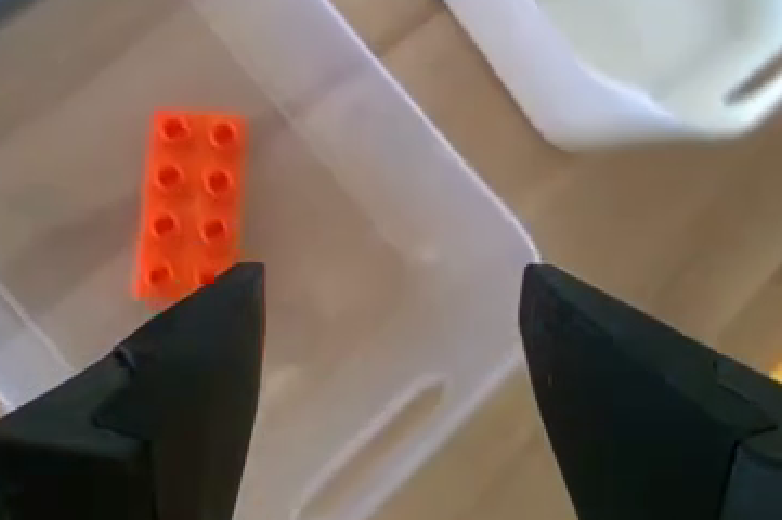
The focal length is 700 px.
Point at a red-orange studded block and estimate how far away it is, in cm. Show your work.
Position in the image: (193, 167)
Edge pixels: (141, 205), (240, 214)
Apparent size = √((240 − 141)² + (214 − 205)²) = 99 px
True size ≈ 3.2 cm
Depth = focal length × true size ÷ apparent size = 700 × 3.2 ÷ 99 = 22.6 cm
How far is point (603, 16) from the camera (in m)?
0.298
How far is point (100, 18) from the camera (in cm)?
25.6
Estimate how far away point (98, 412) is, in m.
0.061
